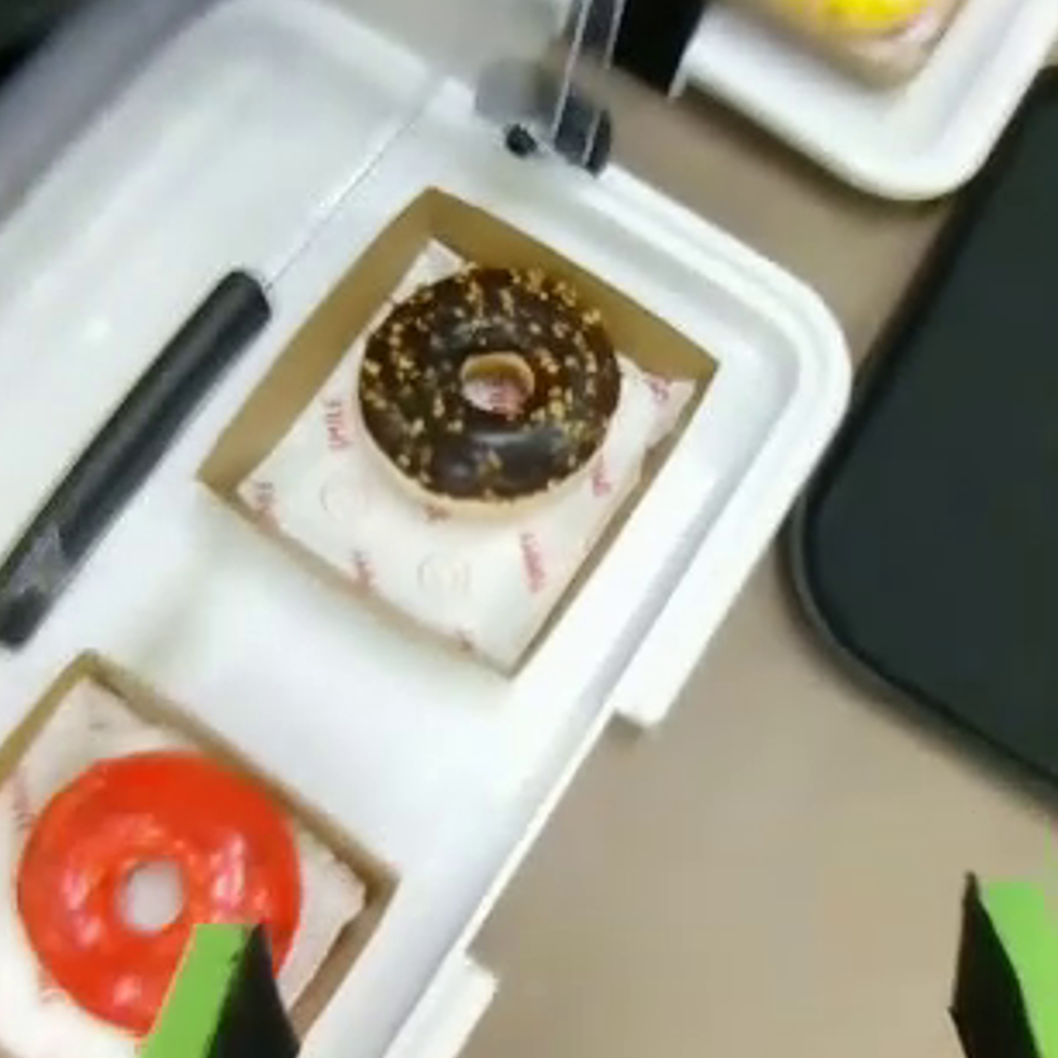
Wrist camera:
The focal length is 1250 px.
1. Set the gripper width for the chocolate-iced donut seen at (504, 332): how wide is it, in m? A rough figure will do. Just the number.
0.09
